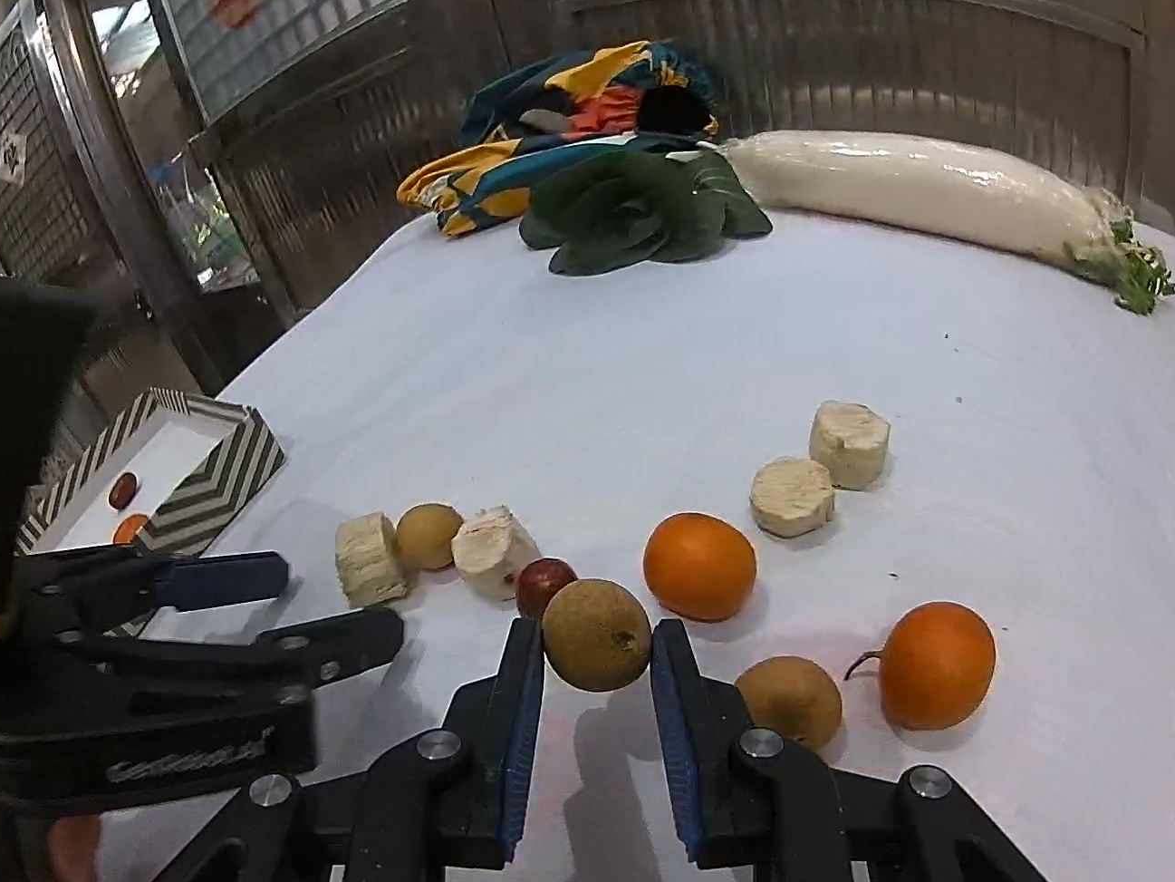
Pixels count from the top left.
For my lab report, what is the width of the brown round fruit located at [593, 624]? Report lengths in centimetres. Leave out the unit.
2.3

Please report the distance between the lens and the colourful cloth located at [589, 96]. Report lengths in centimetres. Leave out the unit.
45.5

Estimate the distance between the camera and the brown round fruit located at [593, 624]. Report lengths in centimetres. Leave out the unit.
11.3

